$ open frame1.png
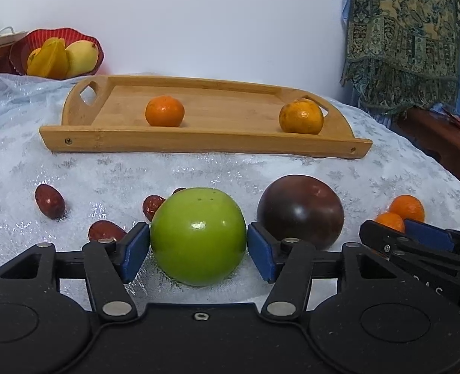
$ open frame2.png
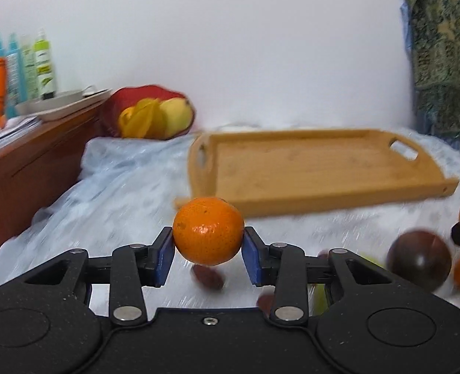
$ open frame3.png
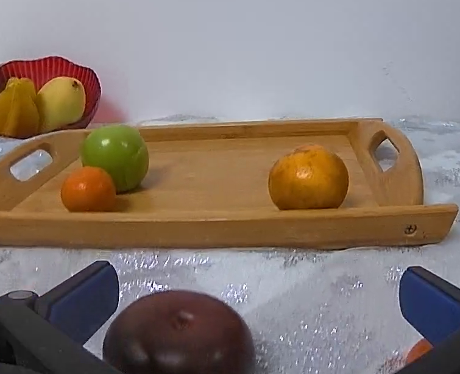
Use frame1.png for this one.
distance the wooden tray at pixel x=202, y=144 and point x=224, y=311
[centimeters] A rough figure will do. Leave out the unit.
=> 22
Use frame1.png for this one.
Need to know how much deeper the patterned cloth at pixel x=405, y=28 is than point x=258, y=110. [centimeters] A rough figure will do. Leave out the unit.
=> 23
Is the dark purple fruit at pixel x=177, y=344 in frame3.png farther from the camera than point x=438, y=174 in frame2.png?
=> No
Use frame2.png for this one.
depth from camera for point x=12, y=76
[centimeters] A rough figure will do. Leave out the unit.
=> 46
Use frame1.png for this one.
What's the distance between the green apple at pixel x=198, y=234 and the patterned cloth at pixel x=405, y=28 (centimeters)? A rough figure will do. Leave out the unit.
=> 93
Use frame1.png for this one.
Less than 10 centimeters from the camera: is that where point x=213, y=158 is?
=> No
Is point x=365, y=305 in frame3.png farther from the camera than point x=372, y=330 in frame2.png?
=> Yes
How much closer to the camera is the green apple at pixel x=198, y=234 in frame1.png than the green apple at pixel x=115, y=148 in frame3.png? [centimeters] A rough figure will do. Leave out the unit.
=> 23
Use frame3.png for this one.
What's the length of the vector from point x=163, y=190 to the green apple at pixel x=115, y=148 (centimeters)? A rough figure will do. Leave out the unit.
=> 5
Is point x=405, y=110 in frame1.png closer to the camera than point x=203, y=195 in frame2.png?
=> No
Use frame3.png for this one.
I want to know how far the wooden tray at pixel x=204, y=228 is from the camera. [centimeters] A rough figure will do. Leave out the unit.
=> 28
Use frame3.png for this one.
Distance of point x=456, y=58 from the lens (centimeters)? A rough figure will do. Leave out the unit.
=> 70
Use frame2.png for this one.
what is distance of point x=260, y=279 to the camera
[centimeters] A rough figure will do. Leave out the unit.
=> 10
